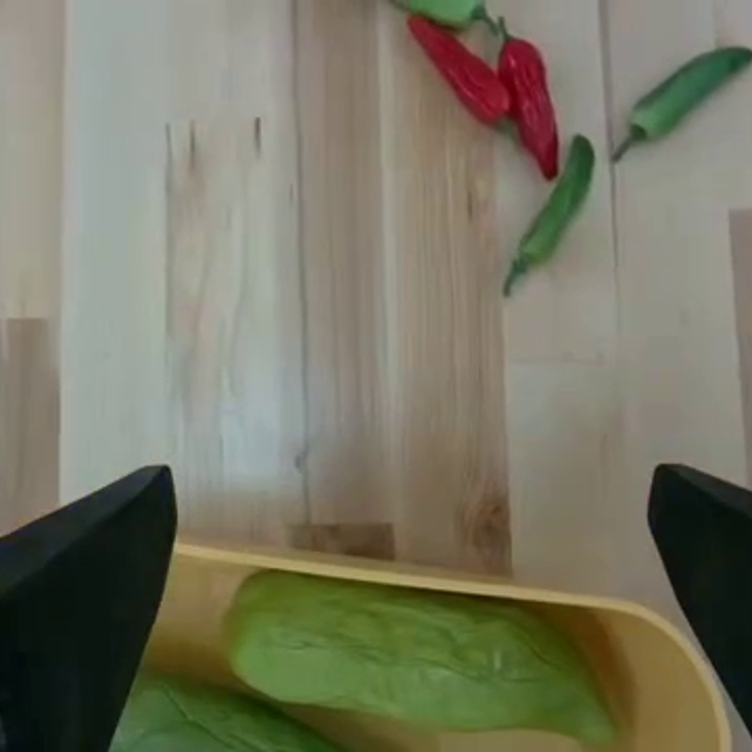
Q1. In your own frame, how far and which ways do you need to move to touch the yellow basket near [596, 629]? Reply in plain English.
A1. Approximately 69 mm to the right, 95 mm down and 82 mm forward.

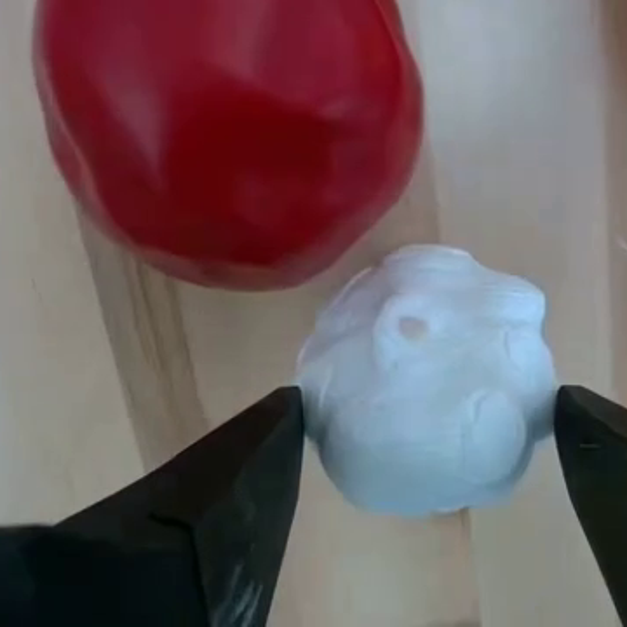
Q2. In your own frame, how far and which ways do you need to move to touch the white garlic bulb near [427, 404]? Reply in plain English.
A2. Approximately 3 mm to the left, 7 mm up and 9 mm back.

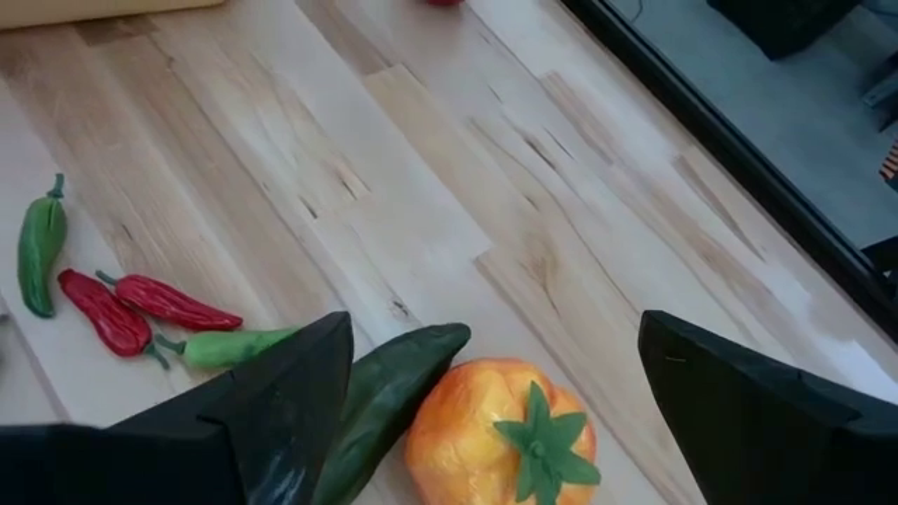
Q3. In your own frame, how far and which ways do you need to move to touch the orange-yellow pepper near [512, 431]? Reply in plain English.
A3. Approximately 10 mm to the right, 68 mm down and 43 mm forward.

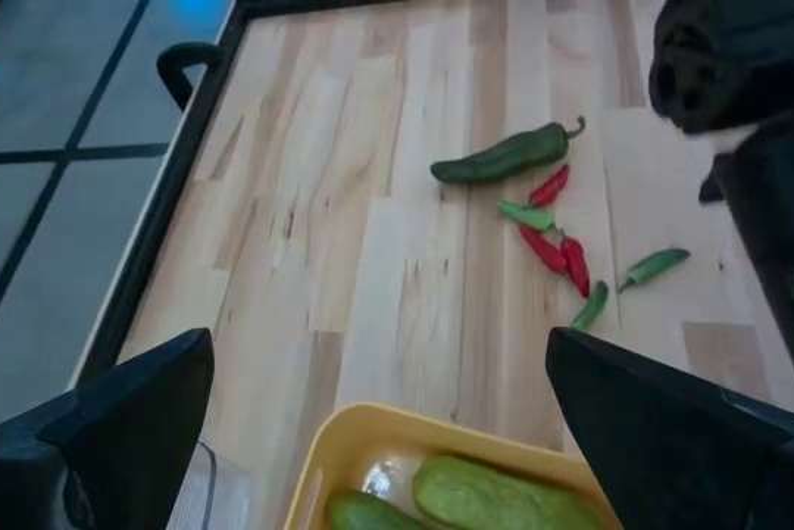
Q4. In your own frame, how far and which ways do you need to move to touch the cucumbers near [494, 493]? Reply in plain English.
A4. Approximately 90 mm to the right, 183 mm down and 140 mm forward.

